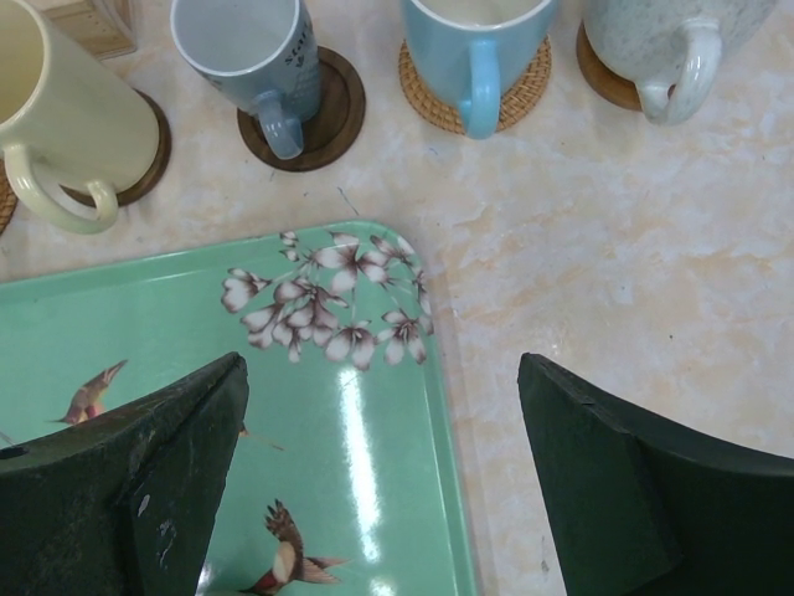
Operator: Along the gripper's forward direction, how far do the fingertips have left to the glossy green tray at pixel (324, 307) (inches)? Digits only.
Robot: 4.7
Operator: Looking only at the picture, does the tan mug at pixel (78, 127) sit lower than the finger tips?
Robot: no
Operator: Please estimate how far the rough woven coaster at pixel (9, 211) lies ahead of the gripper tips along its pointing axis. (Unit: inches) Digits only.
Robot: 7.5
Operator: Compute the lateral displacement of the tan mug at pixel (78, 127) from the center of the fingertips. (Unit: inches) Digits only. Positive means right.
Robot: -6.8
